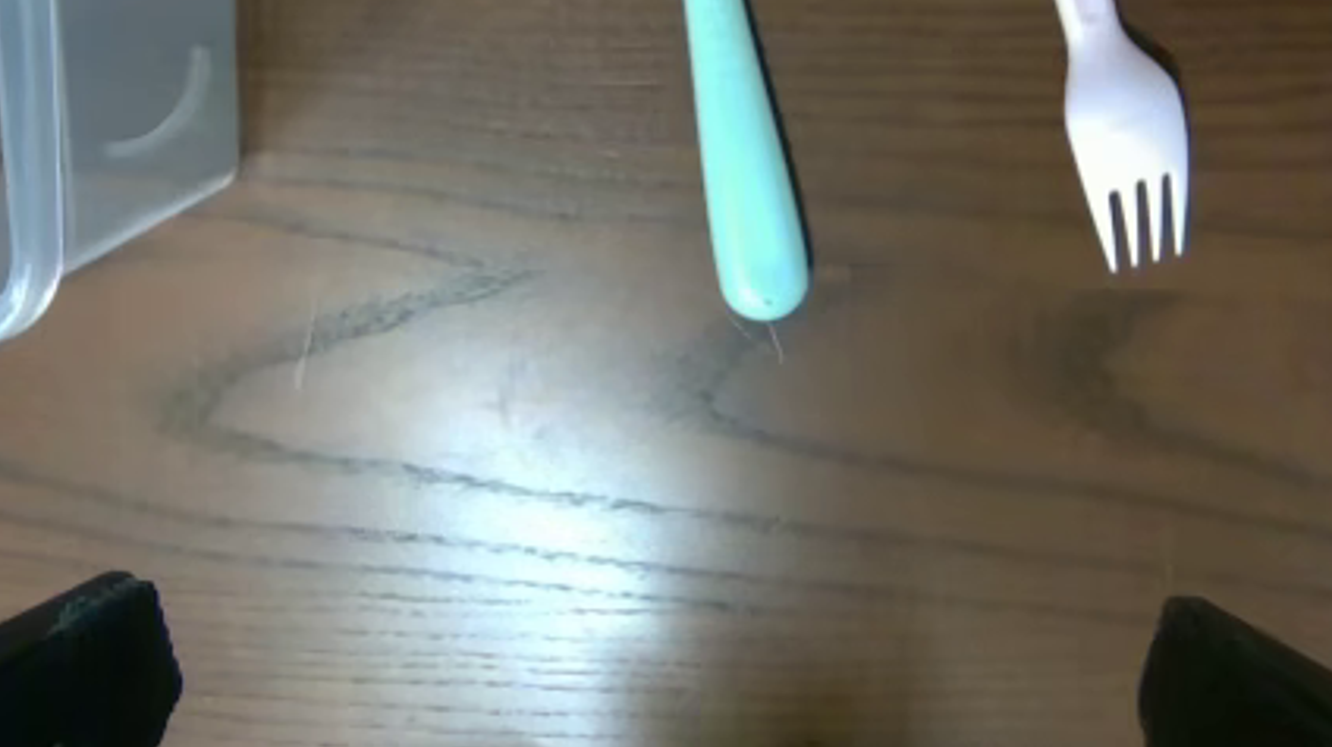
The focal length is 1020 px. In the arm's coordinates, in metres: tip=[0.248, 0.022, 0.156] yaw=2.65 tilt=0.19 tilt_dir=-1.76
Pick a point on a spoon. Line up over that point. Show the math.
Spoon: at (764, 255)
Spot straight below the gripper: (684, 273)
Error right in the image ≈ 0.020 m
Error up in the image ≈ 0.006 m
Image right, in the arm's axes = (cos(yaw), sin(yaw)) = (cos(2.65), sin(2.65)) = (-0.882, 0.472)
Image up, in the arm's axes = (-sin(yaw), cos(yaw)) = (-0.472, -0.882)
Move = error right × image right + error up × image up = 0.020 × (-0.882, 0.472) + 0.006 × (-0.472, -0.882) = (-0.020, 0.004) m
New position = tip + move = (0.248, 0.022) + (-0.020, 0.004) = (0.228, 0.026) m
Distance to move = √((-0.020)² + 0.004²) = 0.02040 m
Lined up to begin with (within 0.02 m)? 0.02040 ≥ 0.02, so no
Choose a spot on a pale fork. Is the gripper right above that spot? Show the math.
Pale fork: at (1129, 117)
Spot straight below the gripper: (684, 273)
Error right in the image ≈ 0.101 m
Error up in the image ≈ 0.040 m
Image right, in the arm's axes = (cos(yaw), sin(yaw)) = (cos(2.65), sin(2.65)) = (-0.882, 0.472)
Image up, in the arm's axes = (-sin(yaw), cos(yaw)) = (-0.472, -0.882)
Move = error right × image right + error up × image up = 0.101 × (-0.882, 0.472) + 0.040 × (-0.472, -0.882) = (-0.108, 0.012) m
New position = tip + move = (0.248, 0.022) + (-0.108, 0.012) = (0.140, 0.034) m
Distance to move = √((-0.108)² + 0.012²) = 0.109 m
Lined up (within 0.02 m)? 0.109 ≥ 0.02, so no
